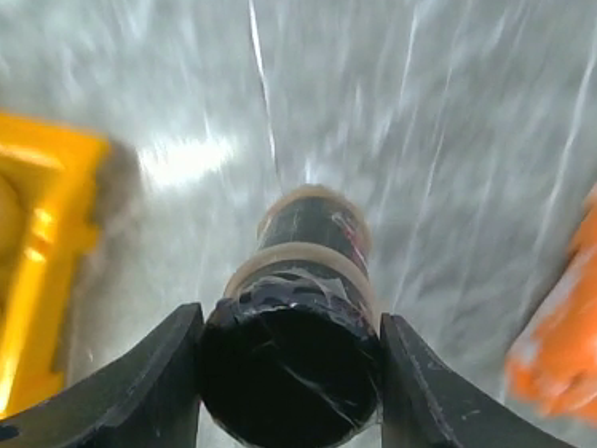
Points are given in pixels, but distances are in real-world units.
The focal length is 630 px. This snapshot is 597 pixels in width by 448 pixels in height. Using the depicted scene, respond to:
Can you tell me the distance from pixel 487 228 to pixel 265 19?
17.8 centimetres

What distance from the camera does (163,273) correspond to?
1.214ft

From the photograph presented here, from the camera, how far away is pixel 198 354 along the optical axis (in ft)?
0.42

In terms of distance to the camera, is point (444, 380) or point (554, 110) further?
point (554, 110)

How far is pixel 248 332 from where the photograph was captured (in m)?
0.13

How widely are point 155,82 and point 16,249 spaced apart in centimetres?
12.4

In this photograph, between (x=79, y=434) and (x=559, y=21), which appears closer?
(x=79, y=434)

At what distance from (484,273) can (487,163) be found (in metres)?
0.07

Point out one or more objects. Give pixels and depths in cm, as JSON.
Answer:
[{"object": "black-capped bottle", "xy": [291, 362], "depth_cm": 12.8}]

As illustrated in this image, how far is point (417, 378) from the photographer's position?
99 millimetres

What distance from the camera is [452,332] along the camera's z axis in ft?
1.22

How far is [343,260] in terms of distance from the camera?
15.9 centimetres

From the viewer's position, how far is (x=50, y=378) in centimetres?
35.3

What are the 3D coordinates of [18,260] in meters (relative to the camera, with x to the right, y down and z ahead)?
(-0.159, 0.021, 0.359)

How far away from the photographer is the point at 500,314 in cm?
37.1

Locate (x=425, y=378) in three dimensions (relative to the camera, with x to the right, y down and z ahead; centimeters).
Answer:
(2.0, 2.5, 9.9)

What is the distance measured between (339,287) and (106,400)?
64mm
